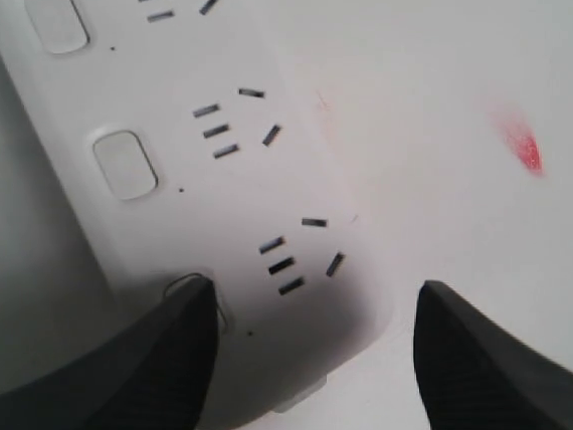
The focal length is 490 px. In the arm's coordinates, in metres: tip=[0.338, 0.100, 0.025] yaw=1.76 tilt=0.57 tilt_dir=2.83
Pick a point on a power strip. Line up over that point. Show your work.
Power strip: at (191, 166)
Spot straight below the gripper: (299, 333)
Gap right in the picture ~ -0.030 m
Gap up in the picture ~ 0.043 m
Picture right, in the arm's axes = (cos(yaw), sin(yaw)) = (cos(1.76), sin(1.76)) = (-0.188, 0.982)
Picture up, in the arm's axes = (-sin(yaw), cos(yaw)) = (-0.982, -0.188)
Move = gap right * picture right + gap up * picture up = -0.030 * (-0.188, 0.982) + 0.043 * (-0.982, -0.188) = (-0.037, -0.038) m
Goal = tip + move = (0.338, 0.100) + (-0.037, -0.038) = (0.301, 0.062) m
Length of the move = sqrt((-0.037)**2 + (-0.038)**2) = 0.053 m
Lined up to begin with (within 0.02 m)? 0.053 >= 0.02, so no
